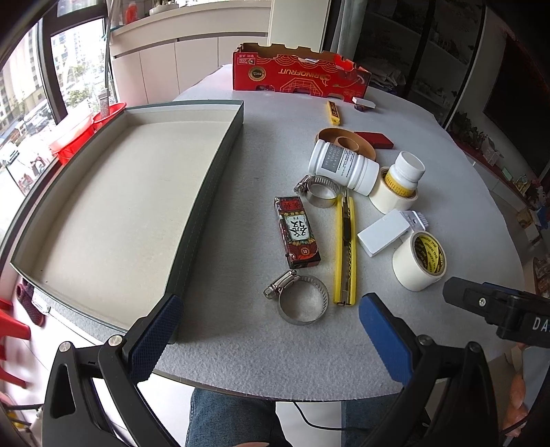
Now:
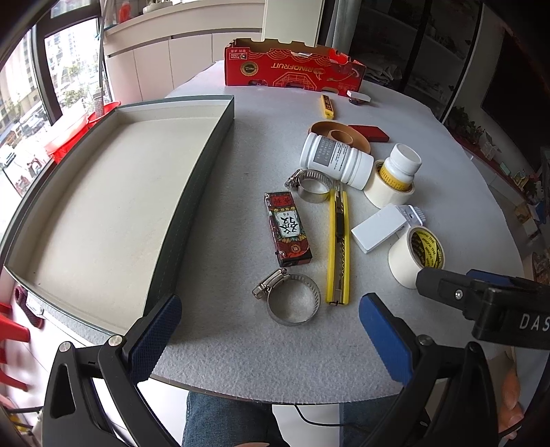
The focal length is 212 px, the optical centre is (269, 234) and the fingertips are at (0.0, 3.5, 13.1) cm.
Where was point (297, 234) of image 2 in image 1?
[306, 237]
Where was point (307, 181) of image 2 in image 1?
[315, 186]
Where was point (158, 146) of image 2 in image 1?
[168, 148]
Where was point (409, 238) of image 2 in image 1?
[412, 243]
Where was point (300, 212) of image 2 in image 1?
[309, 217]
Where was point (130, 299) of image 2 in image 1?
[142, 298]
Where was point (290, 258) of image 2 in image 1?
[300, 260]
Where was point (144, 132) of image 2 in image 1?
[154, 134]
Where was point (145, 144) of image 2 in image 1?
[155, 146]
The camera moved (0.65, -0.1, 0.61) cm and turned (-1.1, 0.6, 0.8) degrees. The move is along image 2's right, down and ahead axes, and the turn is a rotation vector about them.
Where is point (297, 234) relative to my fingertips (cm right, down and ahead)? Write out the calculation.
Same point in image 1: (306, 237)
Lens distortion: small
Corrected for the turn = (306, 237) rotated by (1.1, -0.6, -0.8) degrees = (304, 232)
Disparity in x = 304 - 297 = 7 px, too small to triangulate
Depth ≈ 15.8 cm
Right of the camera = (x - centre x) × depth / focal length = (297 - 269) × 15.8 / 212 = 2.1 cm
Down from the camera = (y - centre y) × depth / focal length = (234 - 234) × 15.8 / 212 = 0.0 cm
From the fingertips = (right, down, depth) - fingertips = (2.1, 0.0, 15.8) - (0.0, 3.5, 13.1) = (2.1, -3.5, 2.7) cm
Would closing now pinch that exact spot? no
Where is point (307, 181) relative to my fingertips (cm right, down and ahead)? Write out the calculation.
Same point in image 1: (315, 186)
Lens distortion: small
Corrected for the turn = (315, 186) rotated by (1.1, -0.6, -0.8) degrees = (312, 181)
Disparity in x = 312 - 307 = 5 px, too small to triangulate
Depth ≈ 20.4 cm
Right of the camera ≈ 3.8 cm
Down from the camera ≈ -5.4 cm
From the fingertips = (right, down, depth) - fingertips = (3.8, -5.4, 20.4) - (0.0, 3.5, 13.1) = (3.8, -8.9, 7.3) cm
Would closing now pinch that exact spot? no
